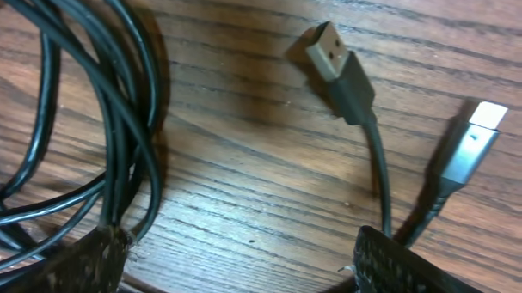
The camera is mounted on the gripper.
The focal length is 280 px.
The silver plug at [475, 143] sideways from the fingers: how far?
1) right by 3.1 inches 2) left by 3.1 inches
1

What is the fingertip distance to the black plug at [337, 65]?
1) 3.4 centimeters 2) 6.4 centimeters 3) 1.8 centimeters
2

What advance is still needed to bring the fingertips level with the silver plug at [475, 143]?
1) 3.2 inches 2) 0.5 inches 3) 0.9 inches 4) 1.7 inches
2

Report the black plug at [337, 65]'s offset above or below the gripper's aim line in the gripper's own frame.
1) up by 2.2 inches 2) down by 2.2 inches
1

